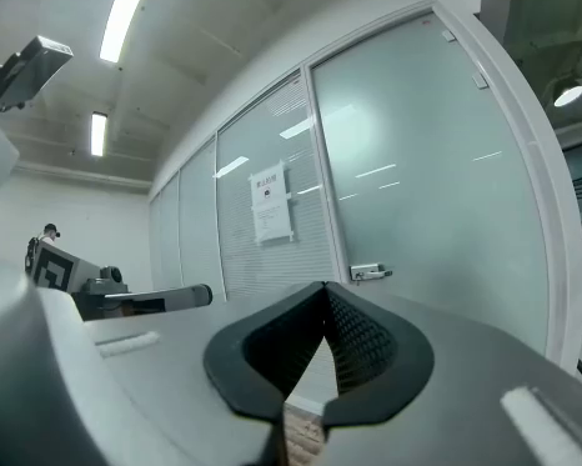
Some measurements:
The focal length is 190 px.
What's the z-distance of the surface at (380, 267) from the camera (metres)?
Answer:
0.800 m
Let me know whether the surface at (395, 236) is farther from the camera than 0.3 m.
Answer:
yes
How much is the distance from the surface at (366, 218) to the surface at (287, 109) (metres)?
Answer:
0.876 m
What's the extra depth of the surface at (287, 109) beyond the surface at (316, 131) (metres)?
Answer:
0.144 m
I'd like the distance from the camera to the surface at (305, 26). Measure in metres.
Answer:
0.918 m
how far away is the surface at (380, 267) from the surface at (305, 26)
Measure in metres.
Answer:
1.767 m
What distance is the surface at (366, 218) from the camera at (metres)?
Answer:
0.822 m
